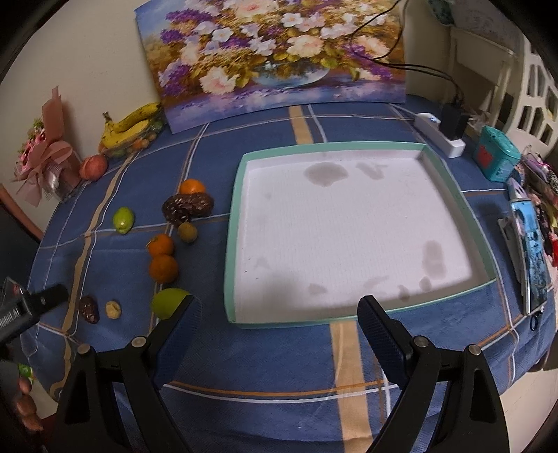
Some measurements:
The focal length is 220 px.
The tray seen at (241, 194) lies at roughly 0.255 m from the camera.
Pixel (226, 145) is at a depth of 0.348 m.
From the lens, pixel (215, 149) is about 0.346 m away.
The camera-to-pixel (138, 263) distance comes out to 0.248 m.
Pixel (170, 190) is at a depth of 0.312 m.
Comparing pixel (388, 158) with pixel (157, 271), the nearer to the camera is pixel (157, 271).
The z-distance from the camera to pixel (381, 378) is 0.143 m.
